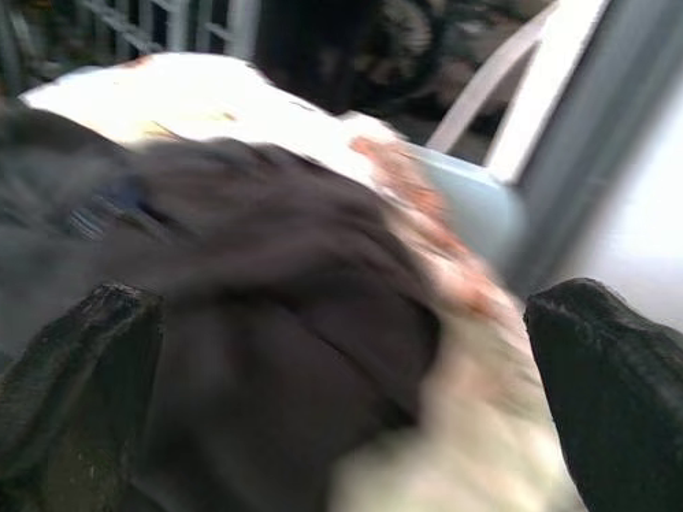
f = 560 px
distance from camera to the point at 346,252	18.5 cm
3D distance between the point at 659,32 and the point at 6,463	69.5 cm
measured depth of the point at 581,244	75.2 cm
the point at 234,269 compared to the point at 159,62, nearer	the point at 234,269
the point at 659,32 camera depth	59.2 cm
